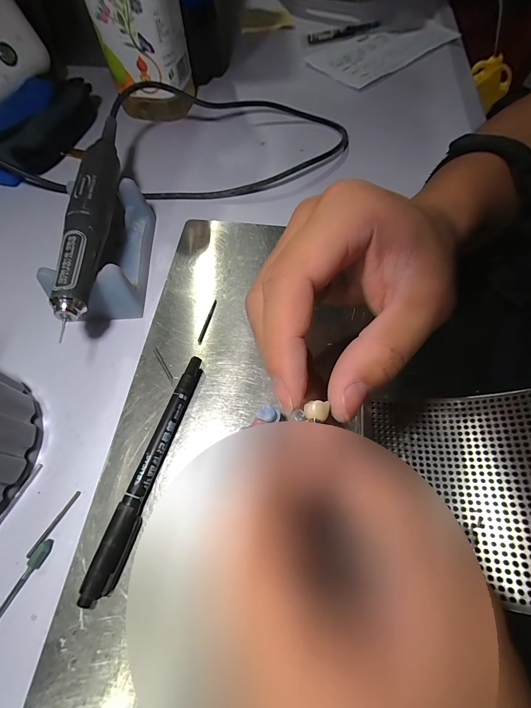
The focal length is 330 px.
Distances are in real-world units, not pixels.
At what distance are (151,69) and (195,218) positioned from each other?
0.562ft

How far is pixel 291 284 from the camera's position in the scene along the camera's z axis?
0.379 ft

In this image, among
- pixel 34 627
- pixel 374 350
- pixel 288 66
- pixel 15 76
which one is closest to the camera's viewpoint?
pixel 374 350

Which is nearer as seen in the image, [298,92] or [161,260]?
[161,260]

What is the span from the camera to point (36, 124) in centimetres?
32.9

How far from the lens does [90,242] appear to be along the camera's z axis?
0.703ft

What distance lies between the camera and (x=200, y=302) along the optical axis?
0.25 metres

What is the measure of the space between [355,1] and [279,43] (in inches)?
10.58

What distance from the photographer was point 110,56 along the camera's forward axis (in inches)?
12.81

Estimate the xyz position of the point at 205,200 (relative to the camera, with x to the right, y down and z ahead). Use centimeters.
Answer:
(-5.5, -14.0, 30.2)

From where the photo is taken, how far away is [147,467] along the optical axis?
18.4cm

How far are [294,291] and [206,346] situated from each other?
12.8cm

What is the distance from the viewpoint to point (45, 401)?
215 mm

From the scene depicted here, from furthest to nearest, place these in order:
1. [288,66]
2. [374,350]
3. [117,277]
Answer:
[288,66], [117,277], [374,350]

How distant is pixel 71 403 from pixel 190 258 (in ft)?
0.46

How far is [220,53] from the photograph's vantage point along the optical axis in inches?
16.14

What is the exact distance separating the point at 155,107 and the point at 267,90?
14.4 centimetres

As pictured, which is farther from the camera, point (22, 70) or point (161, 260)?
point (22, 70)

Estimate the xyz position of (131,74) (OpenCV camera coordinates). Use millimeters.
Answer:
(-135, -281, 333)

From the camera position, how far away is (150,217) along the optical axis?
282 mm

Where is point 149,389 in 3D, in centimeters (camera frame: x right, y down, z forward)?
(-7.6, 2.3, 21.7)

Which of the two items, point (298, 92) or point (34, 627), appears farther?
point (298, 92)

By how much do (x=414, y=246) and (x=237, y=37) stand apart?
528 millimetres
